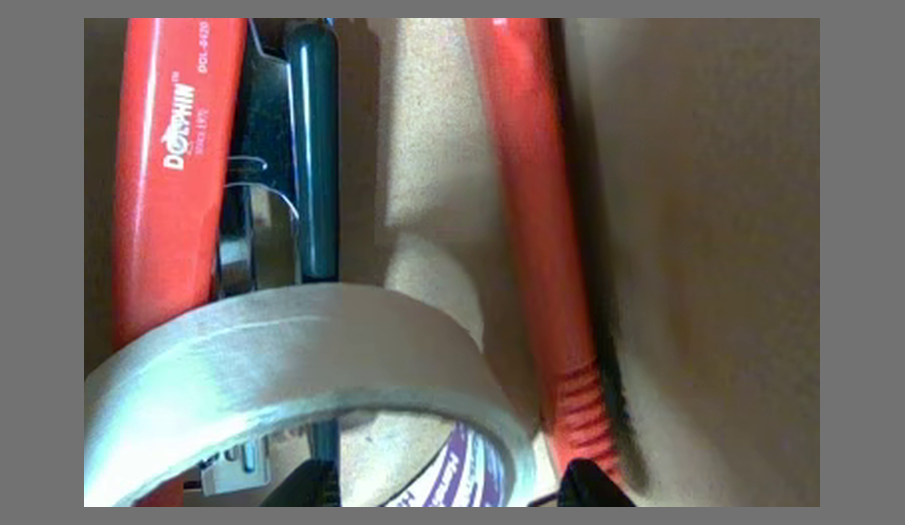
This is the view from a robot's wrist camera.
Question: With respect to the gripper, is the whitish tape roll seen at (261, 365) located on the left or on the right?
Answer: Left.

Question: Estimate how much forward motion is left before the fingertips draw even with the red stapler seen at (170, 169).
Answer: 0.02 metres.

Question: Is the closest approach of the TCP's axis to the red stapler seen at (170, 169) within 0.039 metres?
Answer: Nope.

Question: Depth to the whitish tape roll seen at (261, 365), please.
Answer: 0.09 metres.

